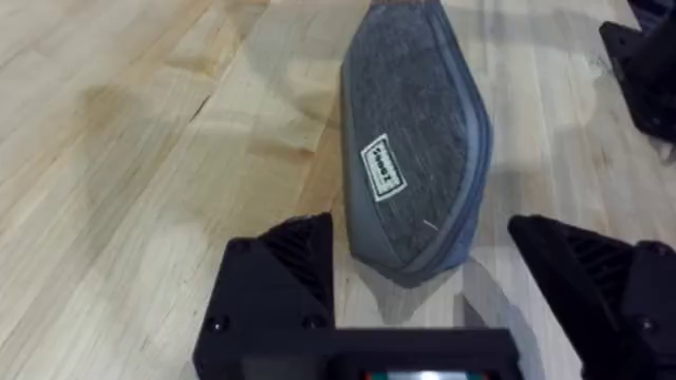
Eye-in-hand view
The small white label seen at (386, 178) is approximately 0.017 m in width.
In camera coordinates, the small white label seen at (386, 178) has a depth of 0.210 m.
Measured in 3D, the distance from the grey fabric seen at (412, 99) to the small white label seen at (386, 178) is 0.044 m.
